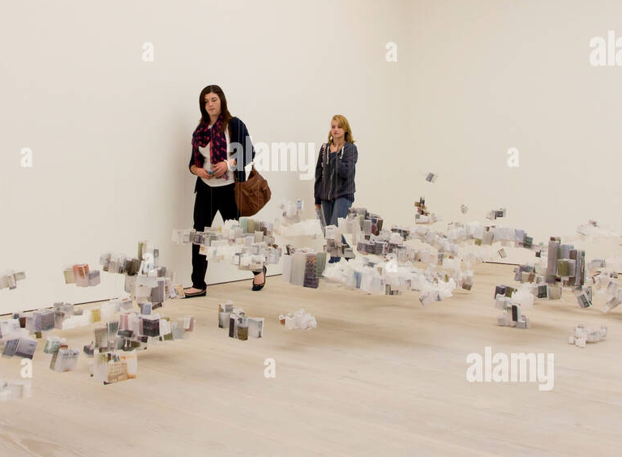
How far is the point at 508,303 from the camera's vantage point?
3507 millimetres

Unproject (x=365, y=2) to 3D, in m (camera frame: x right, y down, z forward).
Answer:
(0.52, -2.17, 6.46)

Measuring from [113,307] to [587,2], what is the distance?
5293 mm

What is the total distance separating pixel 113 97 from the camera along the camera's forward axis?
406cm

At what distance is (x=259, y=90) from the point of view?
518 centimetres

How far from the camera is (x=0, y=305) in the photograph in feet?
11.5

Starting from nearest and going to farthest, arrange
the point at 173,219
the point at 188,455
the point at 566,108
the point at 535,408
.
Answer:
the point at 188,455 → the point at 535,408 → the point at 173,219 → the point at 566,108

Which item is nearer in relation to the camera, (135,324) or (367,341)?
(135,324)

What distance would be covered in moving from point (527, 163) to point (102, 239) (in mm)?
4180

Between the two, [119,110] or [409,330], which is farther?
[119,110]

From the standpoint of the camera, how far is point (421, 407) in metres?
2.26

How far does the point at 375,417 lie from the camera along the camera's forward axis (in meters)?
2.16

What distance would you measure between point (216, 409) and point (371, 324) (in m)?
1.56

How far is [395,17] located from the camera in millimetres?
6960

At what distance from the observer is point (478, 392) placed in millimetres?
2447

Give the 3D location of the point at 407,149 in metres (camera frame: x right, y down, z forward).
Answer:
(1.01, -0.84, 7.21)

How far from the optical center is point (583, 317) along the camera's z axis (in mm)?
3933

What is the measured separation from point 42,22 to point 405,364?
2.66m

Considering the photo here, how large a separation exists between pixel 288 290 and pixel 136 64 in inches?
70.7

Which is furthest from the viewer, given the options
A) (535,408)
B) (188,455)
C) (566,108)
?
(566,108)

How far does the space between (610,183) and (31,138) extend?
483cm

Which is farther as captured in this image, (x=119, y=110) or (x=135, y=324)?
(x=119, y=110)

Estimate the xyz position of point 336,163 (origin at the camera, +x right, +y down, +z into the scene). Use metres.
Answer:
(0.19, -0.51, 5.33)
